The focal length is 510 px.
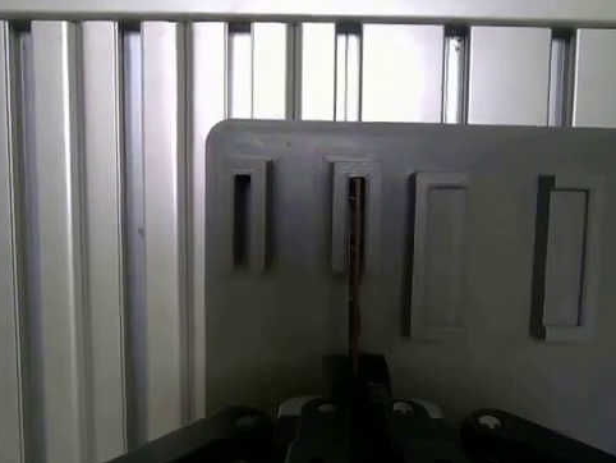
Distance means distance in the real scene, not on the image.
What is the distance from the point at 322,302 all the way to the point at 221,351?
0.041 meters

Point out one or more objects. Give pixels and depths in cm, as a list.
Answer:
- fixture (478, 354): 18.5 cm
- ram (353, 253): 17.4 cm

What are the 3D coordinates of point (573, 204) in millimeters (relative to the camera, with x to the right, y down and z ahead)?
(91, -9, 171)

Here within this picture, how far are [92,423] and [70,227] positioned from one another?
0.076 m

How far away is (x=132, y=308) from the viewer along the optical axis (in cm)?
19.2

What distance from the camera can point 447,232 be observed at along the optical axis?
172 millimetres

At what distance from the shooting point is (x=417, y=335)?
0.174 meters

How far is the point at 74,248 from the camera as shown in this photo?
188mm

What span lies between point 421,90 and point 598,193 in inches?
2.79

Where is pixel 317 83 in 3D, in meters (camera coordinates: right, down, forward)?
(0.003, -0.054, 0.182)

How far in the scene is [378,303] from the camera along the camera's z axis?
182 mm

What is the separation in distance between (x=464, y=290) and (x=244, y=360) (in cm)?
8.3

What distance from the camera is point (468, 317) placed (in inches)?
7.20

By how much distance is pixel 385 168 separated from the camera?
6.91 inches

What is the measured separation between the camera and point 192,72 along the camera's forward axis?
182mm
